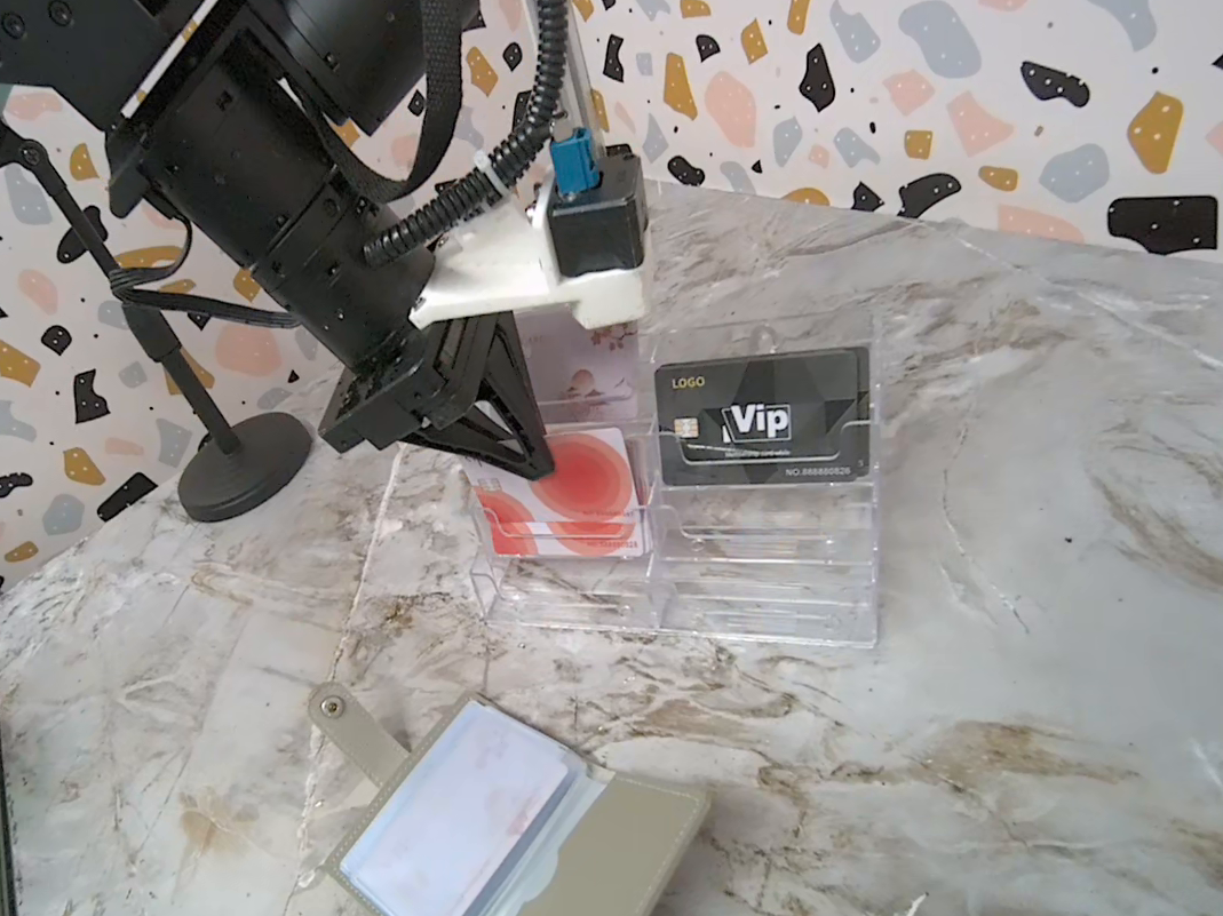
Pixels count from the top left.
Tell me how long the black card at (x=770, y=419) is, end to end. -> It comes to about 86 mm.
